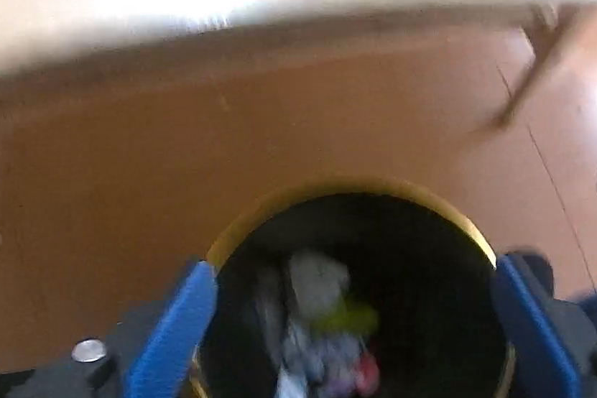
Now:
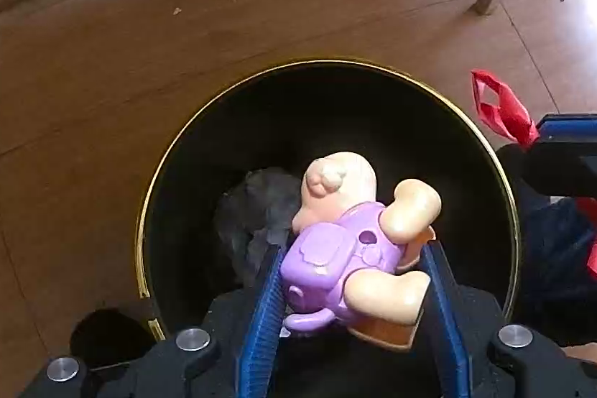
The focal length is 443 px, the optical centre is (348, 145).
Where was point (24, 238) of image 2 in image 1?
[59, 288]
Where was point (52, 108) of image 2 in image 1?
[98, 175]
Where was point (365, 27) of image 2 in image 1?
[393, 133]
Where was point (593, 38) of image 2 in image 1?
out of view
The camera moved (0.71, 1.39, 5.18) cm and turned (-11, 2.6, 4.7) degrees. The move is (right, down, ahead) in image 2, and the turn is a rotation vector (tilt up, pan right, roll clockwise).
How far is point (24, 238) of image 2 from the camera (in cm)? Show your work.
Match in image 1: (59, 288)
Lens distortion: too large to triangulate
Estimated depth ≈ 40.3 cm
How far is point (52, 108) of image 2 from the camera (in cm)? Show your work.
Match in image 1: (98, 175)
Lens distortion: too large to triangulate
Estimated depth ≈ 44.9 cm
